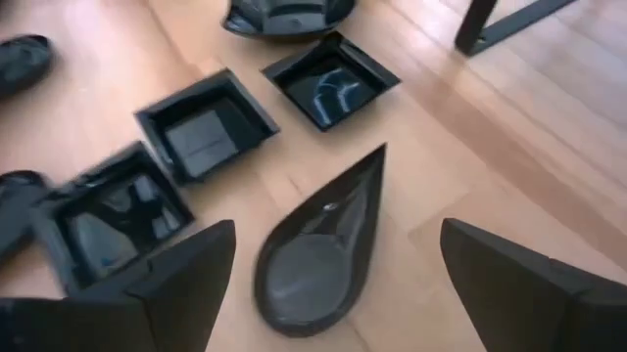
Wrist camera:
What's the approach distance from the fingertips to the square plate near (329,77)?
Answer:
about 12.3 centimetres
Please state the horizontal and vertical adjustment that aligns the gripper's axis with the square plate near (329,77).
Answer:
0.1 centimetres to the right / 4.4 centimetres up
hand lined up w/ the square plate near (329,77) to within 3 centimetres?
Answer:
no
